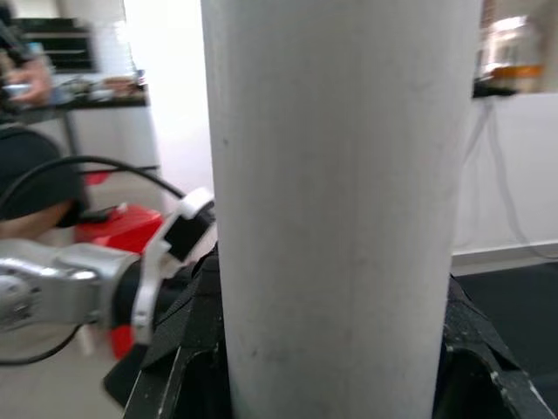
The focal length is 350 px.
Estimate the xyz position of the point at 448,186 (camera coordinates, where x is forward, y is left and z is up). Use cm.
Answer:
(5.3, -2.5, 0.3)

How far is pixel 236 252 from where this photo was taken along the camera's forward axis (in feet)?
0.182

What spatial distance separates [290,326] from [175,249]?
19.7cm

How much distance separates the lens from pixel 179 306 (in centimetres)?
7.1

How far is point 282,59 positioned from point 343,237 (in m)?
0.026

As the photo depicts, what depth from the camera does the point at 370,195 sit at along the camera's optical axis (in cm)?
4.9

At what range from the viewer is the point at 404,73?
0.149ft

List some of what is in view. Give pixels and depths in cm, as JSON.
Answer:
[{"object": "leg", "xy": [336, 201], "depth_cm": 4.9}]

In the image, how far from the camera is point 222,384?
6.2 centimetres

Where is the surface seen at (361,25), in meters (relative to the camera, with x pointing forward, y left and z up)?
(0.043, -0.010, 0.022)

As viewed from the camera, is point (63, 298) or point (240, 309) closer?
point (240, 309)

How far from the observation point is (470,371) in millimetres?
61

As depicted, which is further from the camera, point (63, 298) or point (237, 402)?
point (63, 298)

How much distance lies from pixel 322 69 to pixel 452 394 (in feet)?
0.198

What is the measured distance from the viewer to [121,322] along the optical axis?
0.844 feet

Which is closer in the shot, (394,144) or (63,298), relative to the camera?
(394,144)

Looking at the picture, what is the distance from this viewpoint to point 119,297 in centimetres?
25.3

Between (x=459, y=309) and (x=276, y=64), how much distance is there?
0.057 m
